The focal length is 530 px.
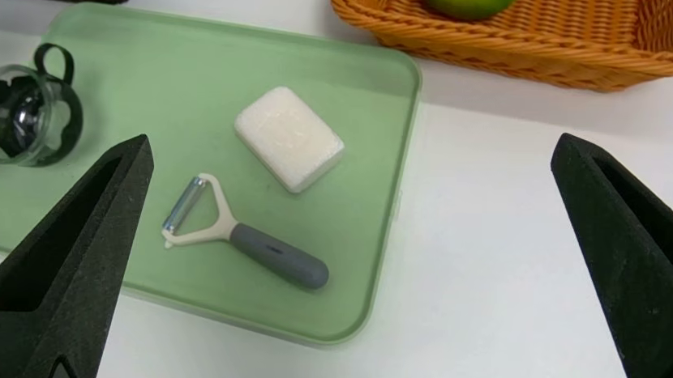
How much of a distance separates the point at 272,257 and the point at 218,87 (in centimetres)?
18.3

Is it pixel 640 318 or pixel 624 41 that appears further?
pixel 624 41

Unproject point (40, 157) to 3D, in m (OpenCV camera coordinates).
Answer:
(-0.255, -0.027, 0.438)

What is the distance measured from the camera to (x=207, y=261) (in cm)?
43.0

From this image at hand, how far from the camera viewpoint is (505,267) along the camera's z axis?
41.9cm

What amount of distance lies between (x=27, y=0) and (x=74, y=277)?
1.987ft

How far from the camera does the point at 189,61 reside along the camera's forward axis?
1.653 feet

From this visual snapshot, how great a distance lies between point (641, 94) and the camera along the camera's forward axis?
1.554ft

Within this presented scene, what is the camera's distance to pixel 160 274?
42.8 cm

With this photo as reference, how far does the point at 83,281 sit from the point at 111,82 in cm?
47.6

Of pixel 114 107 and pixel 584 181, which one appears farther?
pixel 114 107

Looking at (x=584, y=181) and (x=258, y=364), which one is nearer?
(x=584, y=181)

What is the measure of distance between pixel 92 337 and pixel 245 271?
348 mm

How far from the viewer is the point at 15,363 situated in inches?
2.39

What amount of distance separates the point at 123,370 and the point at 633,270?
0.401 m

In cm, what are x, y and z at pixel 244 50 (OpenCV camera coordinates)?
(-9.0, -13.5, 50.5)

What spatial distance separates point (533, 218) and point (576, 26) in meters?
0.189

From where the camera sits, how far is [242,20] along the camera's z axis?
52.3cm

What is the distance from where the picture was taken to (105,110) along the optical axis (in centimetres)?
48.9

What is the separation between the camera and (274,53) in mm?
501

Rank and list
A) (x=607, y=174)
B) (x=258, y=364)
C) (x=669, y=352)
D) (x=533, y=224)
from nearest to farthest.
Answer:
(x=669, y=352), (x=607, y=174), (x=258, y=364), (x=533, y=224)

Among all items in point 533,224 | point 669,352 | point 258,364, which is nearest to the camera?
point 669,352

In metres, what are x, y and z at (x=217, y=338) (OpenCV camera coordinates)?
(-0.093, 0.117, 0.408)
